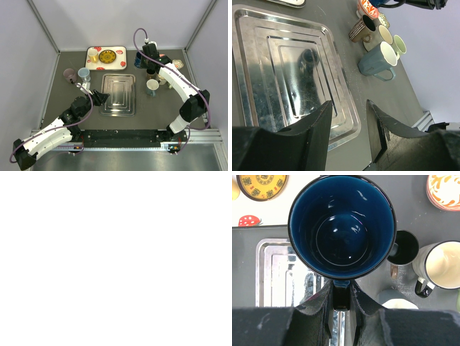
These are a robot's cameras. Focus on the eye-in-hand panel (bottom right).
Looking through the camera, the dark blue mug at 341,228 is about 15.5cm away.
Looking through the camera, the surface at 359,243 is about 15.7cm away.
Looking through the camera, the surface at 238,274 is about 40.9cm away.
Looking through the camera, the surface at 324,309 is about 7.3cm away.
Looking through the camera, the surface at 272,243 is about 38.6cm away.
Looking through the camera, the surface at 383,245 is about 12.4cm away.
